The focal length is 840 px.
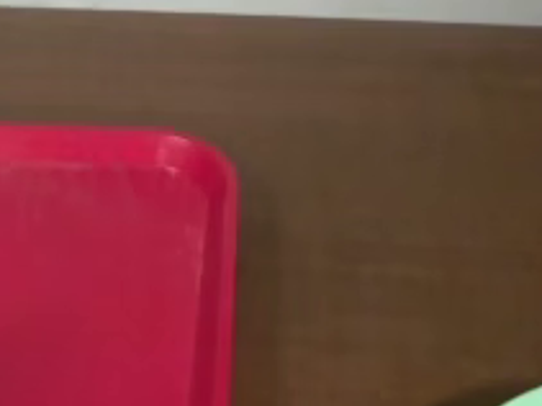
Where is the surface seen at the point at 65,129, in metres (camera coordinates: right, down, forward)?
(-0.110, -0.039, 0.436)

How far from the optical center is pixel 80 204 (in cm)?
41.2

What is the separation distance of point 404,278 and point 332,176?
0.269ft

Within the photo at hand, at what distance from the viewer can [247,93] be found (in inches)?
20.34

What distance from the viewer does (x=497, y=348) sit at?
13.93 inches

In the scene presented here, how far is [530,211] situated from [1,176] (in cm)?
26.8

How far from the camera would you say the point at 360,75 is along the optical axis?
1.779 ft

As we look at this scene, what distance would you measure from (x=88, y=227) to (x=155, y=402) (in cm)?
11.1

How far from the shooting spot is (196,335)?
34.5 centimetres

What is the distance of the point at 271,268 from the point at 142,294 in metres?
0.060

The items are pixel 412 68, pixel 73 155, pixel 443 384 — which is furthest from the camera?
pixel 412 68

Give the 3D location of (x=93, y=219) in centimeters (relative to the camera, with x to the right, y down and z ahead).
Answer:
(-8.7, 0.8, 40.3)

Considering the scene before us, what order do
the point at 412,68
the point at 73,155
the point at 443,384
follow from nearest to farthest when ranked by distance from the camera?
the point at 443,384
the point at 73,155
the point at 412,68

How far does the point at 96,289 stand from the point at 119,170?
0.091 m

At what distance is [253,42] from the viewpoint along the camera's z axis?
1.891 feet

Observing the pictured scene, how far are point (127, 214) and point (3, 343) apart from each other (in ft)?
0.315

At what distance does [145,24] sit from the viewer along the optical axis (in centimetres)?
59.5

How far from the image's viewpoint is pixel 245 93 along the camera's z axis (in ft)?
1.694

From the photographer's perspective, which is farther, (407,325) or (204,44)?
(204,44)

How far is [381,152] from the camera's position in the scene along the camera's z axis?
46.8cm

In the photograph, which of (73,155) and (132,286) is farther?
(73,155)

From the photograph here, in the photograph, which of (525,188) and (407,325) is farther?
(525,188)

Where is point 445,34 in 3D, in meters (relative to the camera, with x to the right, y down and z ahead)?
(0.122, -0.120, 0.599)
